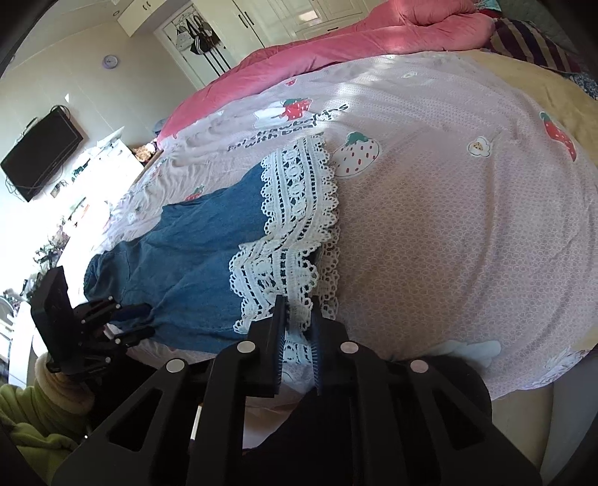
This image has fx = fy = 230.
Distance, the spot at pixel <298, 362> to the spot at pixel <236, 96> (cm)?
86.6
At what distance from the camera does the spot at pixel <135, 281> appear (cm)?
29.2
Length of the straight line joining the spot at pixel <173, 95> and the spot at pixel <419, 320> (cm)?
351.6
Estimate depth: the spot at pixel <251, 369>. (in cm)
6.9
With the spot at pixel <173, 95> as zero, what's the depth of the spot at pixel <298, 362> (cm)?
-216.3
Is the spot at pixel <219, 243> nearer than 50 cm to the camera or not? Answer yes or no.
yes
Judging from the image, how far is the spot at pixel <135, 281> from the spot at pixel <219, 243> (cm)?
19.0
